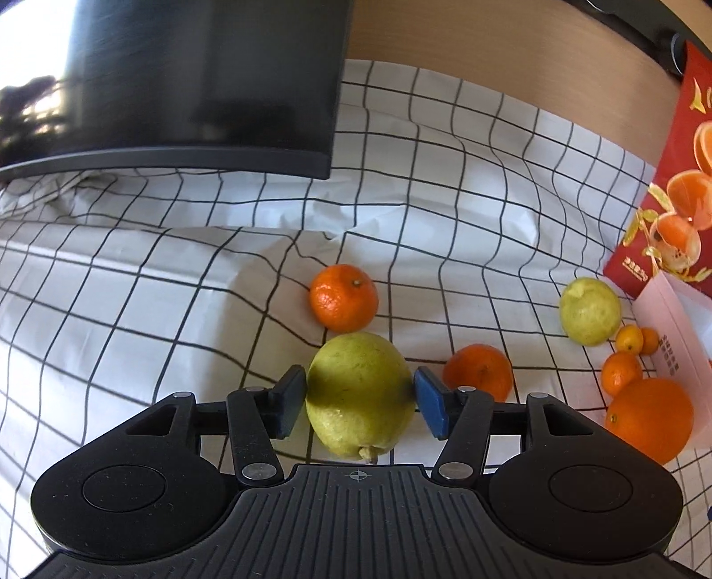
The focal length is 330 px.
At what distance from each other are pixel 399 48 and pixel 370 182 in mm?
145

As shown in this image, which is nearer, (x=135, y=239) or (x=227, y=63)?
(x=227, y=63)

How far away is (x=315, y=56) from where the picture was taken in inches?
6.43

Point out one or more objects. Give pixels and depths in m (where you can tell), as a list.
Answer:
- cloth (134, 312): 0.168 m
- big orange (650, 419)
- dark monitor (200, 80): 0.173 m
- yellow-green lemon (358, 392): 0.127 m

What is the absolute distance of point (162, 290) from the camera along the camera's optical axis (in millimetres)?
179

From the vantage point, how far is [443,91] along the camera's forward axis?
0.941ft

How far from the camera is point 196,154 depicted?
0.666 ft

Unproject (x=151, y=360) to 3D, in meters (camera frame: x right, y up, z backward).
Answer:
(-0.111, -0.036, -0.153)

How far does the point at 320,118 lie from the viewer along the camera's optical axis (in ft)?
0.62

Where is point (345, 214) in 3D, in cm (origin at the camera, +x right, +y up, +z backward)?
(-1.0, 7.1, -29.3)

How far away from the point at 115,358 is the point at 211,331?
0.06 m

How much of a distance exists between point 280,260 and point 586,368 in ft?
0.90

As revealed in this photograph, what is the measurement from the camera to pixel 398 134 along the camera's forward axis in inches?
10.97

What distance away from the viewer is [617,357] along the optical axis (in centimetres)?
21.1

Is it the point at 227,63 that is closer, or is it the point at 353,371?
the point at 353,371

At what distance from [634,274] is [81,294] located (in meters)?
0.57

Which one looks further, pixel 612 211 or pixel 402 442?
pixel 612 211

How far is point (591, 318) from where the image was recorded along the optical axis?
22.8 centimetres
